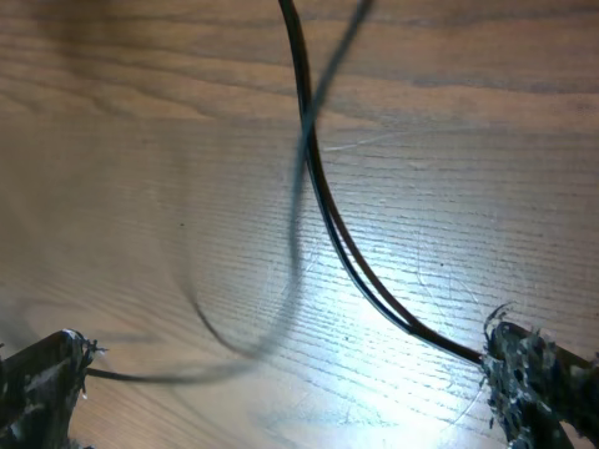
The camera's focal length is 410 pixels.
[request] Compute the depth of the point at 196,258 in camera coordinates. Use cm.
[reply] 28.7 cm
[request] From this vantage point, how far off is the point at 391,415 in cm?
[reply] 25.8 cm
[request] How far does the point at 51,381 lie from the point of view of this shot in cm?
[reply] 8.1 cm
[request] How far does the point at 458,420 lie from the point of view of this shot in cm?
[reply] 24.0 cm
[request] Estimate how far from the lens the point at 331,157 is. Use cm.
[reply] 22.4 cm
